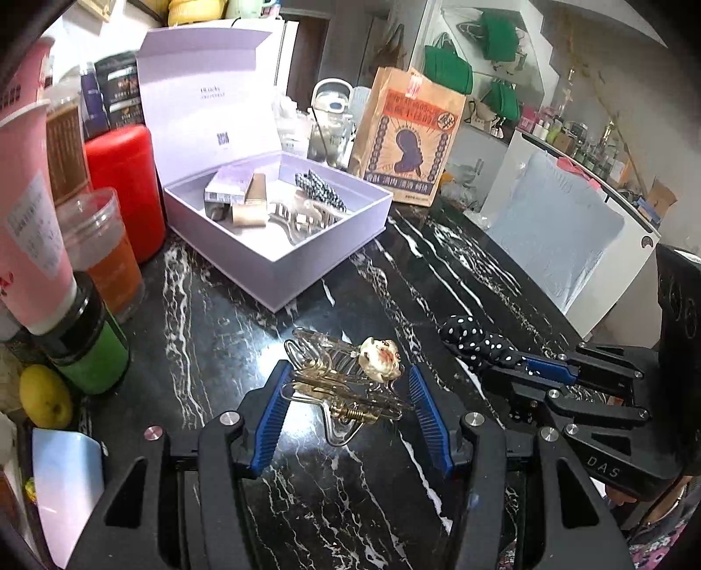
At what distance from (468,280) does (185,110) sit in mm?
464

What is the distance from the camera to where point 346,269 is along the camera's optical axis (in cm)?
30.6

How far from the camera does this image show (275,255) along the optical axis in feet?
0.971

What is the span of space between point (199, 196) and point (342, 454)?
0.362 meters

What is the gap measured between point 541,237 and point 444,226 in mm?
593

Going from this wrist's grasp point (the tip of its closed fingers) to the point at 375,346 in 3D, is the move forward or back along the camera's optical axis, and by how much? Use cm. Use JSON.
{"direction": "back", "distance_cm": 2.3}

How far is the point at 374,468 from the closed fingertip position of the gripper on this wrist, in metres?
0.094

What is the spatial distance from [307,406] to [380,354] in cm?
11.2

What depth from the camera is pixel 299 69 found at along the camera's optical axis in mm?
2673

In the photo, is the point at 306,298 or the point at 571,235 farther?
the point at 571,235

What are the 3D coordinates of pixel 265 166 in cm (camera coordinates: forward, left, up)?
(39.9, 14.0, 21.8)

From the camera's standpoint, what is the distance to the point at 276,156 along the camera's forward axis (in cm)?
40.4

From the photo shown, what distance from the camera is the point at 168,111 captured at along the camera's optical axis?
0.769ft

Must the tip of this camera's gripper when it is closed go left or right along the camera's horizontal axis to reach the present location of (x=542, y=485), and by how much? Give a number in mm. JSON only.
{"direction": "right", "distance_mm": 51}

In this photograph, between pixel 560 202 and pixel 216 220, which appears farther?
pixel 560 202

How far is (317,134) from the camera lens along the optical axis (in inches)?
19.94

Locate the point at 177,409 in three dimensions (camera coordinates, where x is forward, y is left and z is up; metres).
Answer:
(0.159, 0.130, -0.085)

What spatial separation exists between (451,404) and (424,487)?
0.126 m

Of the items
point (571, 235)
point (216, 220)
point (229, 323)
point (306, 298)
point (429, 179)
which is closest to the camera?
point (229, 323)

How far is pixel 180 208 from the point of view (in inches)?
10.08

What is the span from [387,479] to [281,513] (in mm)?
78

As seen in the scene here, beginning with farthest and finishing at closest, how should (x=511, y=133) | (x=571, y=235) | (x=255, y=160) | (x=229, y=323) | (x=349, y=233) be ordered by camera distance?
(x=511, y=133) > (x=571, y=235) > (x=255, y=160) > (x=349, y=233) > (x=229, y=323)

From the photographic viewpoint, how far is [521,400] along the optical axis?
0.122 meters

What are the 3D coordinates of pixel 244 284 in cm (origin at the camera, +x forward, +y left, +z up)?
(24.9, 10.2, 1.2)

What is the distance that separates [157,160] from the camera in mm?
246

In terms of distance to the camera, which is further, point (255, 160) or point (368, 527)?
point (255, 160)

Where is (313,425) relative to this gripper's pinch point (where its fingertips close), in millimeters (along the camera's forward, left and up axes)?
(49, 26, -58)
